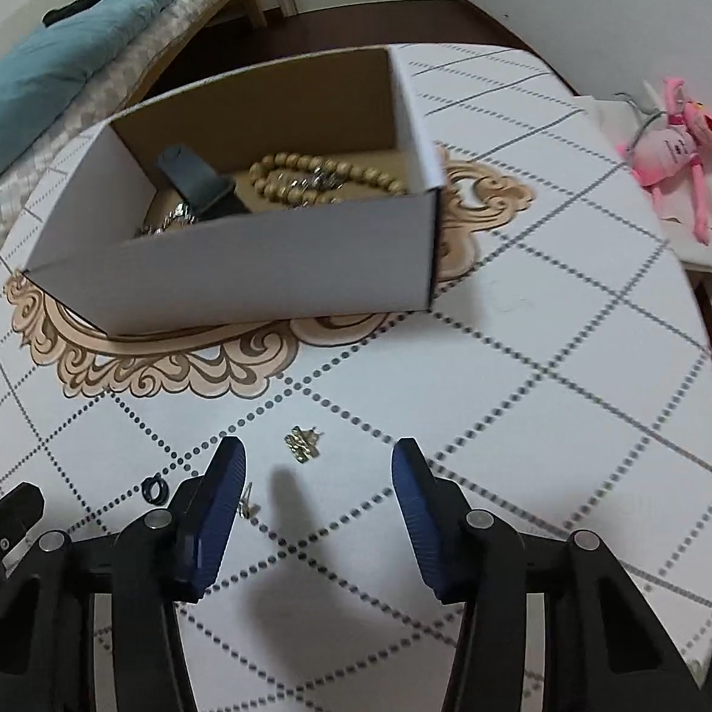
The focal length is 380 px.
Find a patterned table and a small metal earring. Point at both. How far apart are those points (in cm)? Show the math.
Patterned table: pixel (534, 364), depth ≈ 13.6 cm
Small metal earring: pixel (303, 444), depth ≈ 14.4 cm
Offset across the image ≈ 9.9 cm
Depth offset = 14.4 − 13.6 = 0.8 cm
Total distance = √(offset across the image² + depth offset²) = √(9.9² + 0.8²) = 9.9 cm
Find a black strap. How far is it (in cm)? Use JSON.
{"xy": [199, 187], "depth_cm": 14.7}
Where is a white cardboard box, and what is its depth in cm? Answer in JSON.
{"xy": [260, 266], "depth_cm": 12.9}
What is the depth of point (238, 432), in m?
0.151
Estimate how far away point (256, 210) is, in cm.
19.6
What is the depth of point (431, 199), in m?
0.096
